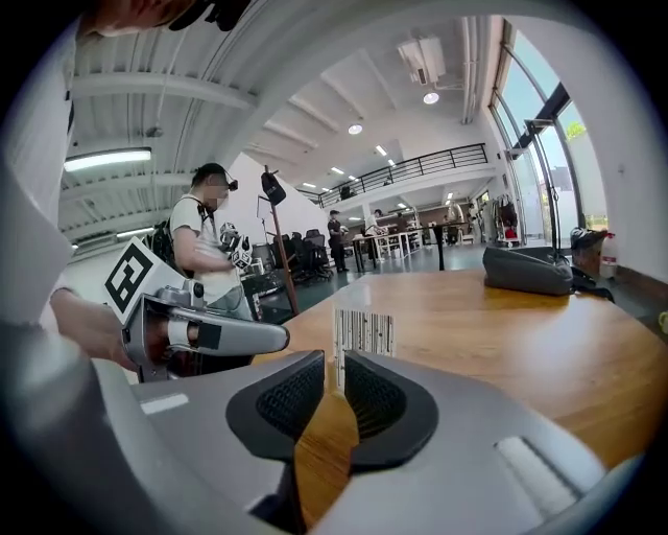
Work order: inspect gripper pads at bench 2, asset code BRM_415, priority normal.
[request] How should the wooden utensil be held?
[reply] Grip it firmly around its wooden part so it doesn't twist or slip.
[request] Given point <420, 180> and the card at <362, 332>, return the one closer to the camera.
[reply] card at <362, 332>
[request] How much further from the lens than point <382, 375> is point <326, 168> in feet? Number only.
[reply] 18.0
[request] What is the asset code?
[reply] BRM_415
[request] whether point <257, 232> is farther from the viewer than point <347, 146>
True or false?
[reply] false
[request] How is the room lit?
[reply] Daylight and ceiling lights
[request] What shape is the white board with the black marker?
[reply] Square
